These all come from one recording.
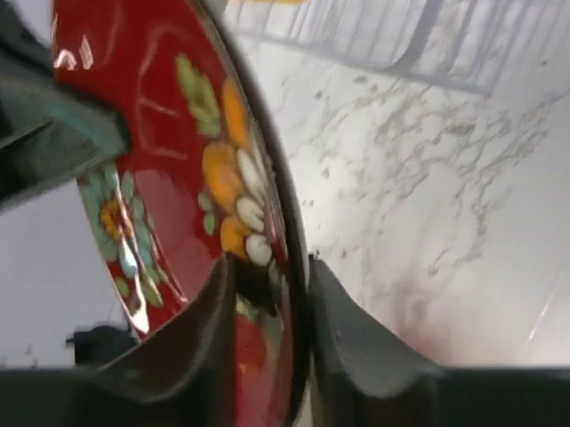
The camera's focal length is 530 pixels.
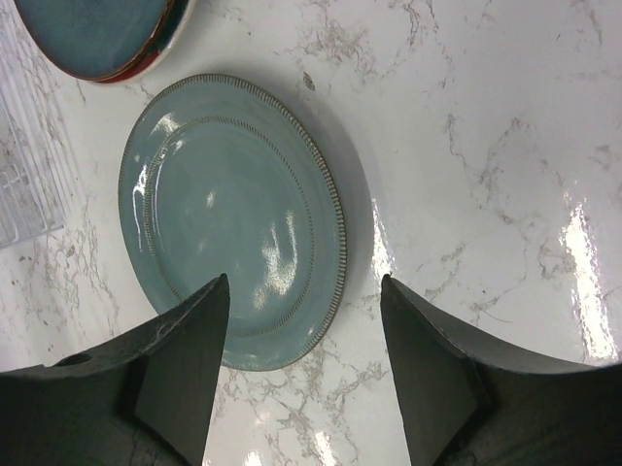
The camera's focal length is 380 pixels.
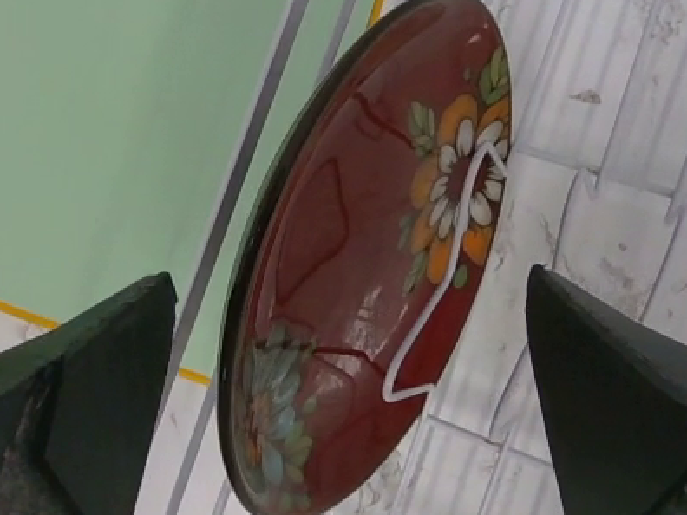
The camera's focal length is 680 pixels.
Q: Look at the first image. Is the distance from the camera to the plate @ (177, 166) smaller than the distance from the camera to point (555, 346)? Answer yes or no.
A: yes
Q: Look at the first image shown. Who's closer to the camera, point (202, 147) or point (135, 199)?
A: point (202, 147)
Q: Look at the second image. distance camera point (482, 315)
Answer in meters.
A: 0.216
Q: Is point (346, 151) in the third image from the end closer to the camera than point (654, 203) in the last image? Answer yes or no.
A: no
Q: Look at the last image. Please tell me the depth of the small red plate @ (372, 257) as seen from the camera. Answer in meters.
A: 0.205
